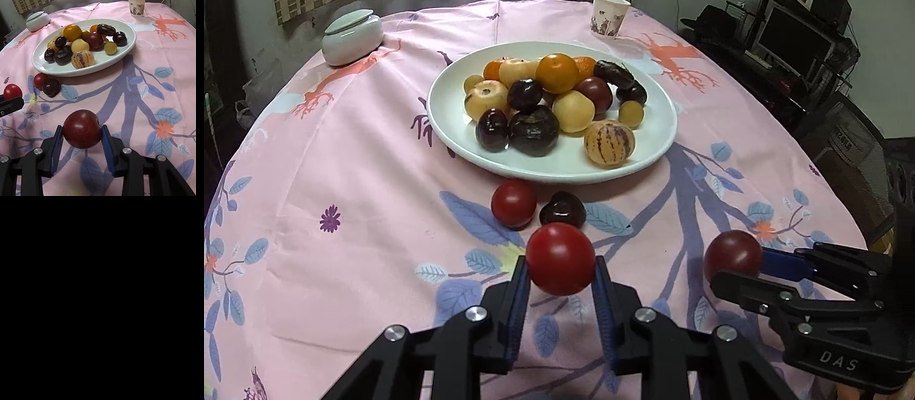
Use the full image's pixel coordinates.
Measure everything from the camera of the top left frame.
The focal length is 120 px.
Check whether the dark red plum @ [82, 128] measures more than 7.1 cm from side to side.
No

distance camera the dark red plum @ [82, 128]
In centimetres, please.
10.3 cm from the camera.

